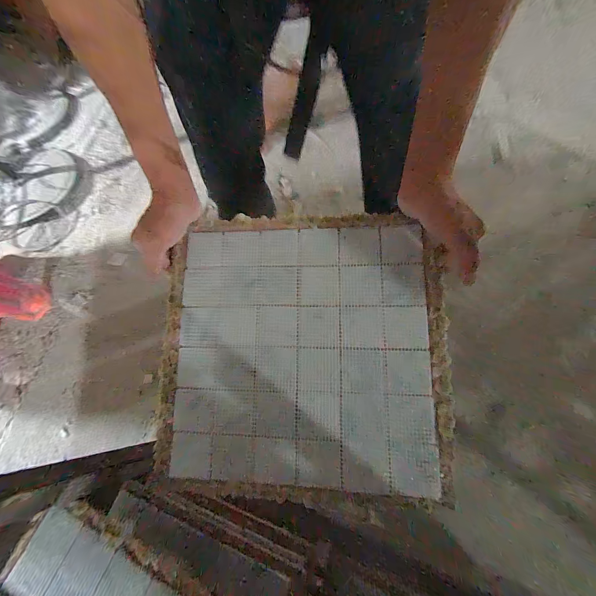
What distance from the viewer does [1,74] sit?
1144 millimetres

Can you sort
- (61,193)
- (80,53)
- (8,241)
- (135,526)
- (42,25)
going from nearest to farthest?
(80,53), (135,526), (8,241), (61,193), (42,25)

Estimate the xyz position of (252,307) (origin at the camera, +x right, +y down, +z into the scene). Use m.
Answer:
(-0.057, 0.012, 0.328)

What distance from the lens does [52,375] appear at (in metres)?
0.785

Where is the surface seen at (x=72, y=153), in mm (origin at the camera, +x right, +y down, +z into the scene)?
(-945, -606, 1087)

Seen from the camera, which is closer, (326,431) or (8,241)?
(326,431)

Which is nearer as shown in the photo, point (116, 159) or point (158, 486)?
point (158, 486)

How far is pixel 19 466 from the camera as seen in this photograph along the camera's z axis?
0.683 meters

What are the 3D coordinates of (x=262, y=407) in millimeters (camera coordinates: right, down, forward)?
(-42, 131, 309)

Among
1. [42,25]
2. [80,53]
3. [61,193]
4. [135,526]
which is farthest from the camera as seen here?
[42,25]

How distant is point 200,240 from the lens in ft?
1.150

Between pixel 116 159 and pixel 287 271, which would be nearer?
pixel 287 271

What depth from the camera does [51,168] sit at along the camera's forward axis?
1.049m

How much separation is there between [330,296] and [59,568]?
42.9cm

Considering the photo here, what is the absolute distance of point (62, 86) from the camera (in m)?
1.285

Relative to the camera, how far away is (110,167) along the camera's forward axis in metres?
1.078

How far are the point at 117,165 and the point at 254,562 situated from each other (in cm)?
136.2

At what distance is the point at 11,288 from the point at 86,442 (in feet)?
1.871

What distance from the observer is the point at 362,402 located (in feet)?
0.970

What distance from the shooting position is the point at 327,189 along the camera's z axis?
0.936 metres

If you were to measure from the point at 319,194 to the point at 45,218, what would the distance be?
3.400 ft

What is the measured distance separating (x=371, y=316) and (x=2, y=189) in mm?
1433

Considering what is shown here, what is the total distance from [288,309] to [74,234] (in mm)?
1078
